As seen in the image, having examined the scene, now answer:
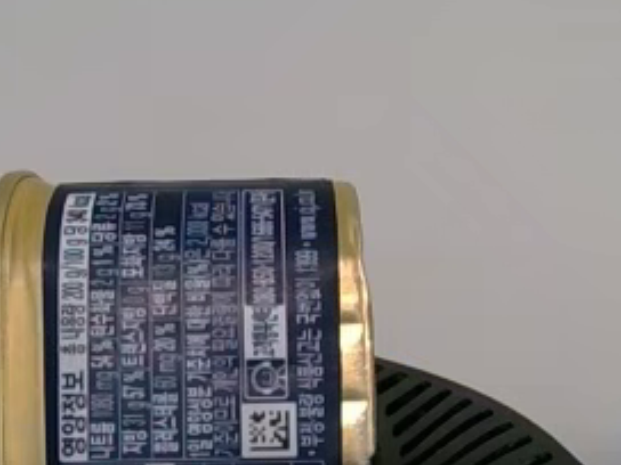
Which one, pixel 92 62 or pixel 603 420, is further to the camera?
pixel 603 420

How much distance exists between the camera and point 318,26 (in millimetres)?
473

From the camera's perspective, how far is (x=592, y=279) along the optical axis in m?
0.61

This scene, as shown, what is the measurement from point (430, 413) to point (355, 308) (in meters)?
0.02

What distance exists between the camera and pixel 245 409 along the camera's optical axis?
0.331 feet

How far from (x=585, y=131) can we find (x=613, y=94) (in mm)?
25

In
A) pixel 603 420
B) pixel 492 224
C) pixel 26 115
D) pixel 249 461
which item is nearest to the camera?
pixel 249 461

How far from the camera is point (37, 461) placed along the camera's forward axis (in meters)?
0.10

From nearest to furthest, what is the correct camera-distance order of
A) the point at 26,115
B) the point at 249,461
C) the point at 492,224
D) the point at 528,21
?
1. the point at 249,461
2. the point at 26,115
3. the point at 528,21
4. the point at 492,224

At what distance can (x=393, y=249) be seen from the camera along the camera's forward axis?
21.44 inches

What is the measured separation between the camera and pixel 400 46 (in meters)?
0.49

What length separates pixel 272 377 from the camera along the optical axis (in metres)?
0.10

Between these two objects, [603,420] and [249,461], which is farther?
[603,420]

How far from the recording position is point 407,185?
0.53 meters

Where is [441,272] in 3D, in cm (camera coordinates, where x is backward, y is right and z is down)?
(-56.2, 8.1, 2.6)

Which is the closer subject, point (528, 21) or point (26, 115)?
point (26, 115)

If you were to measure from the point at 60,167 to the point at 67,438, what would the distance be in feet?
1.25

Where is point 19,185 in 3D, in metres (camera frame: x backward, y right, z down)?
(-0.108, -0.035, -0.006)

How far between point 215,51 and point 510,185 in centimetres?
20.0

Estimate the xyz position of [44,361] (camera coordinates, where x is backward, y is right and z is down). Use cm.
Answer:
(-10.0, -3.1, 1.5)

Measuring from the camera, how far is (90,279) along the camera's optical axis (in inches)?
4.04

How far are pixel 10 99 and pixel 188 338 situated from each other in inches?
14.55

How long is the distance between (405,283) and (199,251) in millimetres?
459
